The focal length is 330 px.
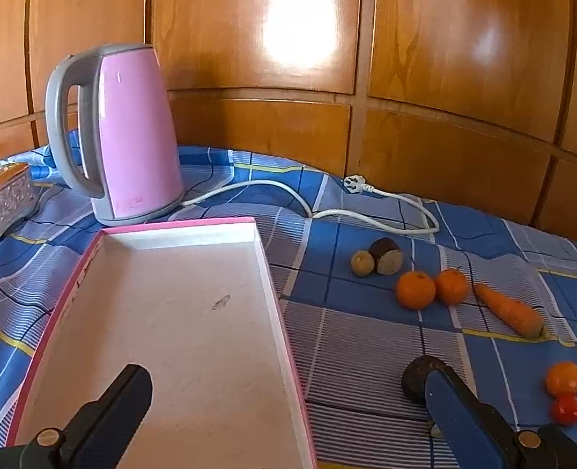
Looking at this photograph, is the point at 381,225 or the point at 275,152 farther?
the point at 275,152

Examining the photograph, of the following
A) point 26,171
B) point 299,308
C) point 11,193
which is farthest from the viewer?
point 26,171

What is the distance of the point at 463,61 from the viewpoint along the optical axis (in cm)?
43.0

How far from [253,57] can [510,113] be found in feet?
1.46

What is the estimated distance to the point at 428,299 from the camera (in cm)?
29.5

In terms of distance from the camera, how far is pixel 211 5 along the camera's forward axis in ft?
1.50

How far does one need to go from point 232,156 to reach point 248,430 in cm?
46.6

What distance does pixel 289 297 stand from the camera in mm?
305

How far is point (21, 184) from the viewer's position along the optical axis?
42.2 centimetres

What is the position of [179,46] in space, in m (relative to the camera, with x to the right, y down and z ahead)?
(-0.192, -0.340, 0.500)

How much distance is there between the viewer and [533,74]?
402 mm

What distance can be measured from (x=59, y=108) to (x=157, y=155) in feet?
0.50

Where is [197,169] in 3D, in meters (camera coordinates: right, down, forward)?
(-0.164, -0.119, 0.575)

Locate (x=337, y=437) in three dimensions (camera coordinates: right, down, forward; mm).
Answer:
(32, 128, 180)

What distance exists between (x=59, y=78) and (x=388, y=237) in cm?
41.1

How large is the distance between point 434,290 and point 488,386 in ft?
0.36

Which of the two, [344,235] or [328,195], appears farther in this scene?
[328,195]

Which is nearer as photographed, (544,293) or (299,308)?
(299,308)

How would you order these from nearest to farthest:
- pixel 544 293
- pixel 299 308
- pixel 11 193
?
pixel 299 308, pixel 544 293, pixel 11 193

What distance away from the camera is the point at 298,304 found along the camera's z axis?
0.30 m

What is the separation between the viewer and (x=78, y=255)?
343 mm

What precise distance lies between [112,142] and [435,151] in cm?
49.0

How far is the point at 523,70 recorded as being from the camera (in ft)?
1.33
